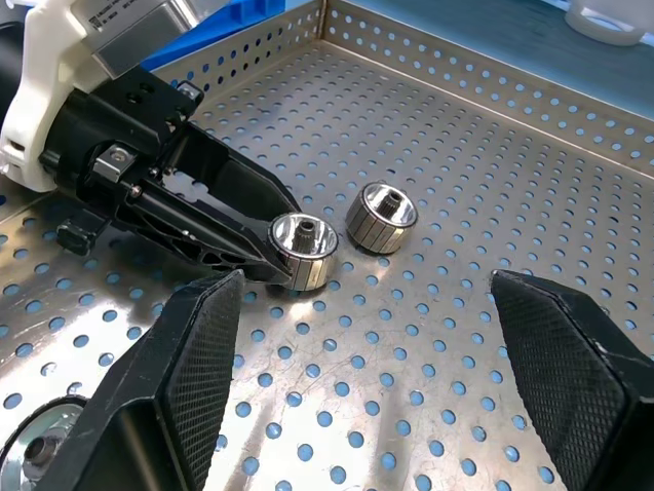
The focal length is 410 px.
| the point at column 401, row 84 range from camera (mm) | 366 |
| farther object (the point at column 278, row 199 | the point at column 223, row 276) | point at column 278, row 199 |
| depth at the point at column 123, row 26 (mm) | 116 |
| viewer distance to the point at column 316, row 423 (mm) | 166 |
